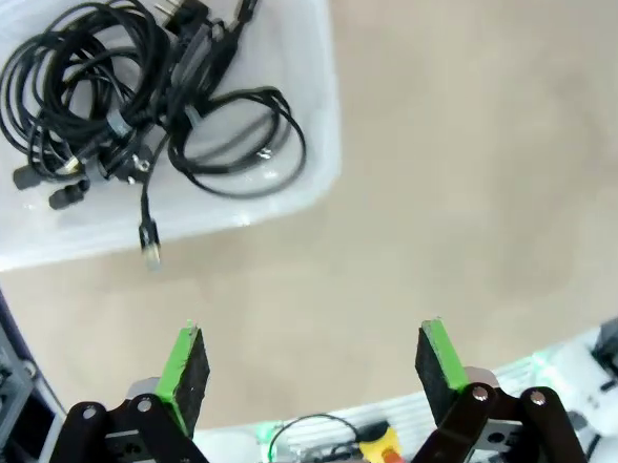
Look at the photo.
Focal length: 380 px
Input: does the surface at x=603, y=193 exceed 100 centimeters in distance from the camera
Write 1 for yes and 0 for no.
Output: 0
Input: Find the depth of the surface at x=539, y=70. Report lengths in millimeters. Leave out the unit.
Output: 368
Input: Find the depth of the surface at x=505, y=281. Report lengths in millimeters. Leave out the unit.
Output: 467
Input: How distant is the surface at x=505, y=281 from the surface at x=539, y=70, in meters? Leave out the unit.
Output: 0.279
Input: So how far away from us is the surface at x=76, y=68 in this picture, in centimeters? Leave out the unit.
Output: 27.8
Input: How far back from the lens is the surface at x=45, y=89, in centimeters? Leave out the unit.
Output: 24.6
